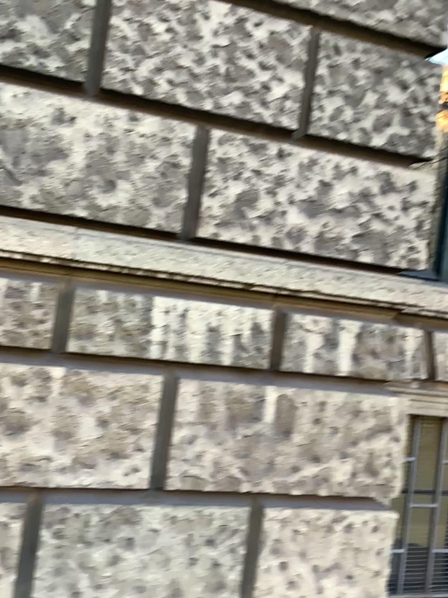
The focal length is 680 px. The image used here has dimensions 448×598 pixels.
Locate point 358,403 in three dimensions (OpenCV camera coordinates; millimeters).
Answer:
(584, 451, 2975)

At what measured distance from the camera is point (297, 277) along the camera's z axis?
2877mm

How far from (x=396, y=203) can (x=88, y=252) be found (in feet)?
4.47

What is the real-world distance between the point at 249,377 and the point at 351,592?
1.07 metres

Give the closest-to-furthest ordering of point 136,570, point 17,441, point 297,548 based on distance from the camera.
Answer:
point 17,441 < point 136,570 < point 297,548

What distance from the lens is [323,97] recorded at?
2.88 meters

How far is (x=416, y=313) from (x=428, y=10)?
1.38 metres

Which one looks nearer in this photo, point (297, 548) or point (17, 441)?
point (17, 441)

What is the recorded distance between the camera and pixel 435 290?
3119mm

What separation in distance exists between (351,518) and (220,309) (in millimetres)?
1088

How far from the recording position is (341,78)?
289 centimetres

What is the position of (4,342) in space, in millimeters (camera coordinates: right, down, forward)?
(-809, 158, 2552)

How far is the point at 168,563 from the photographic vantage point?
9.12 ft

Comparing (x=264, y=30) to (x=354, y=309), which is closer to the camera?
(x=264, y=30)

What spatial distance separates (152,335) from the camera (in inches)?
106

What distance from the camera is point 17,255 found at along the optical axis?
2527mm

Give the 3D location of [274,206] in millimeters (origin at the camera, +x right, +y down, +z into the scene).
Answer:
(213, -386, 2845)

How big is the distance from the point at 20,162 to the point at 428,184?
1.76 meters

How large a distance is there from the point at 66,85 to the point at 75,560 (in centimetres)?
181

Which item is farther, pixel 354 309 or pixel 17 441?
pixel 354 309

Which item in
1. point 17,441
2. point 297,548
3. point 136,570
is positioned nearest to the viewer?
point 17,441

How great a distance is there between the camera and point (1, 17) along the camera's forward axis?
8.15 ft

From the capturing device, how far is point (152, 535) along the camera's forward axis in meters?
2.75
